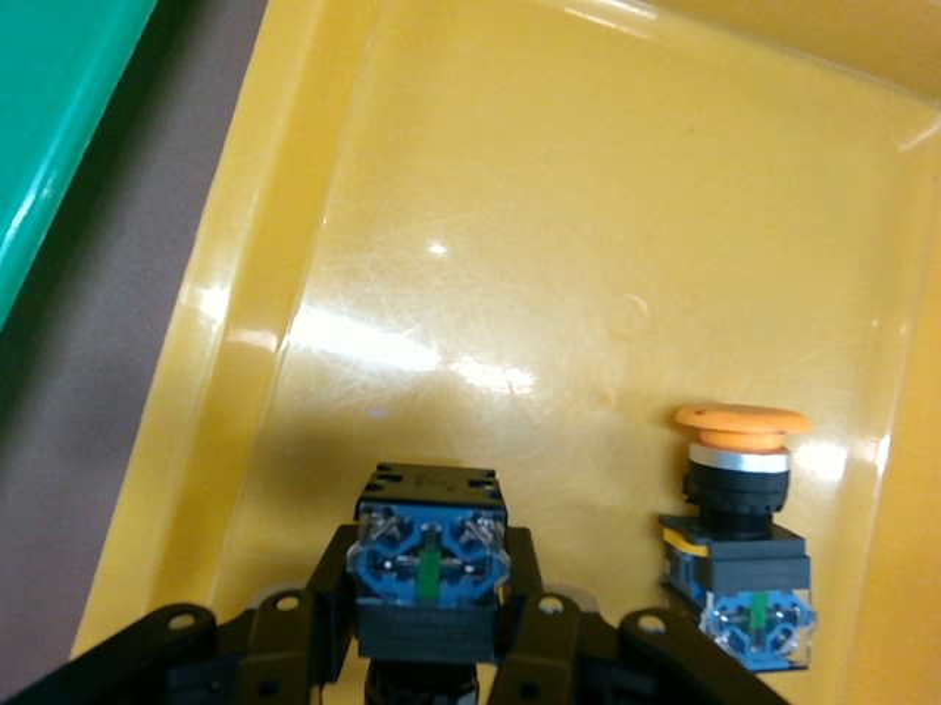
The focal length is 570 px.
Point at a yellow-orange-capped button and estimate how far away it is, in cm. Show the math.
Position in the image: (730, 426)
Opposite edges: (694, 428), (810, 428)
Apparent span = 810 - 694 = 116 px
Physical span: about 3.4 cm
Depth = focal length * physical span / apparent span = 570 * 3.4 / 116 = 16.7 cm
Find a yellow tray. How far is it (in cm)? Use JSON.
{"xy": [505, 231], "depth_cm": 19.2}
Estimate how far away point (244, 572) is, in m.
0.174
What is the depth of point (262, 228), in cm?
16.0
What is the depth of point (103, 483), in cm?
17.1
